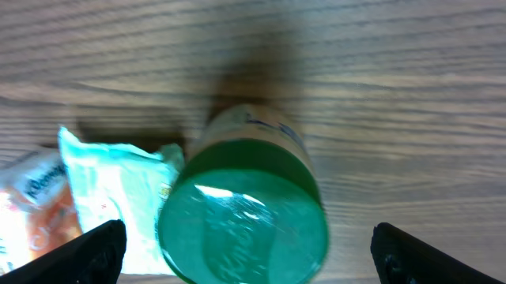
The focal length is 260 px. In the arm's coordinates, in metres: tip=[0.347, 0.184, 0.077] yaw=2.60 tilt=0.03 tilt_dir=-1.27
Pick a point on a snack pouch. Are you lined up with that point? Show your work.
Snack pouch: pixel (39, 222)
Spot straight below the gripper: (250, 234)
Error right in the image ≈ -0.131 m
Error up in the image ≈ -0.039 m (measured in the arm's xy plane; from this camera angle, the point appears above the landing spot)
Image right, in the arm's axes = (cos(yaw), sin(yaw)) = (cos(2.60), sin(2.60)) = (-0.857, 0.516)
Image up, in the arm's axes = (-sin(yaw), cos(yaw)) = (-0.516, -0.857)
Move = error right × image right + error up × image up = -0.131 × (-0.857, 0.516) + (-0.039) × (-0.516, -0.857) = (0.132, -0.034) m
New position = tip + move = (0.347, 0.184) + (0.132, -0.034) = (0.479, 0.150) m
Distance to move = √(0.132² + (-0.034)²) = 0.136 m
Lined up (within 0.02 m)? 0.136 ≥ 0.02, so no
